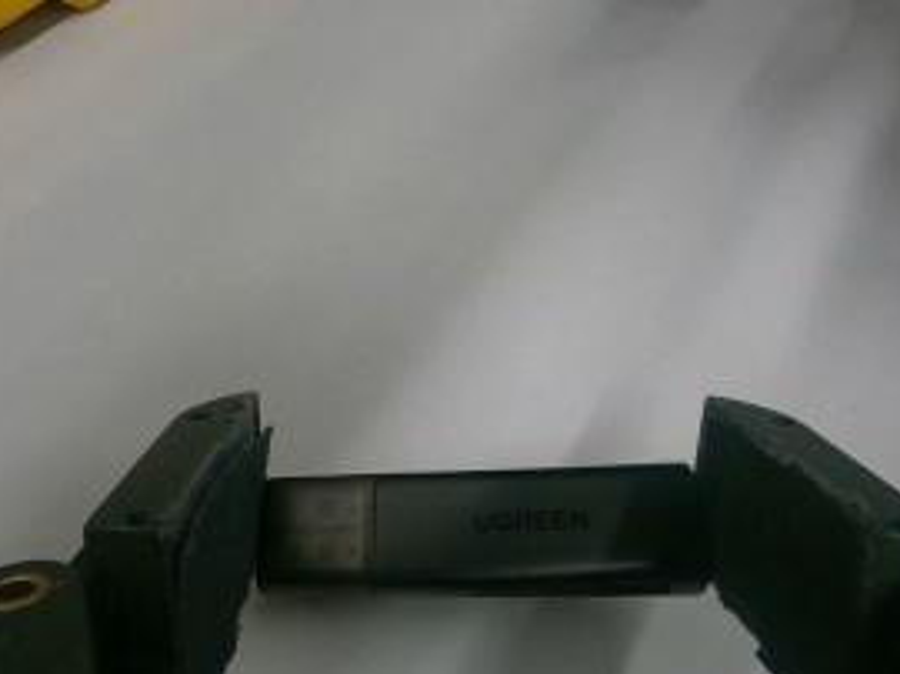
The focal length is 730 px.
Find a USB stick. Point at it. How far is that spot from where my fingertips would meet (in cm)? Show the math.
Where the fingertips would meet: at (478, 449), depth ≈ 11.4 cm
USB stick: at (485, 532), depth ≈ 8.5 cm
Ahead = object depth - fingertip depth = 8.5 - 11.4 = -2.9 cm
Right of the fingertips ≈ -0.2 cm
Down from the fingertips ≈ 0.8 cm
Distance = sqrt(ahead^2 + right^2 + down^2) = sqrt((-2.9)^2 + (-0.2)^2 + 0.8^2) = 3.0 cm
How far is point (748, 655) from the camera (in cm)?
11.6
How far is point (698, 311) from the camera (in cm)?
15.0
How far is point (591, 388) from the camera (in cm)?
13.8
